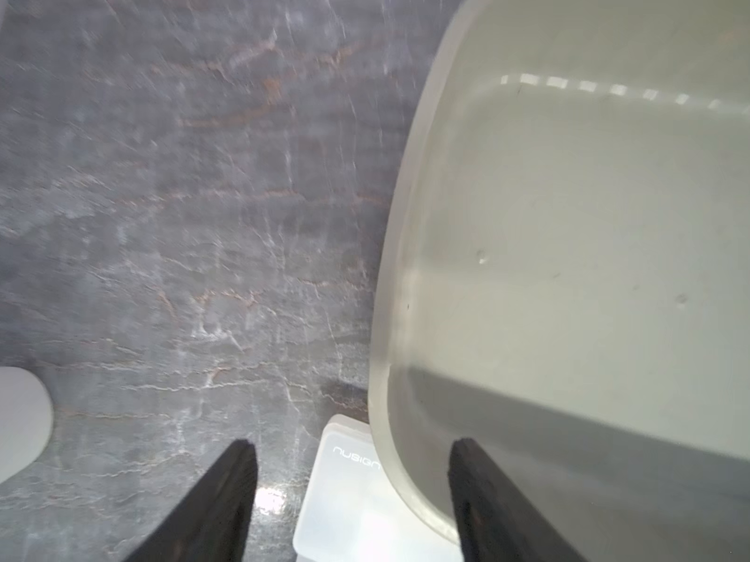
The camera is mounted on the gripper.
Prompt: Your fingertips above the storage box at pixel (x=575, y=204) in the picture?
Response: No

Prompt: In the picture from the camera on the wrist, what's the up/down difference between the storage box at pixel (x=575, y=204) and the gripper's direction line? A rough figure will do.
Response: Up by 37 millimetres

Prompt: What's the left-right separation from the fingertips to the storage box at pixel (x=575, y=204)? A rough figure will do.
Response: Right by 141 millimetres

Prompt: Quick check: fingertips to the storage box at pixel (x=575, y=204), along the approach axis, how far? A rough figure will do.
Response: 130 millimetres

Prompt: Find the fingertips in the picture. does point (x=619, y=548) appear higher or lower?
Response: Lower

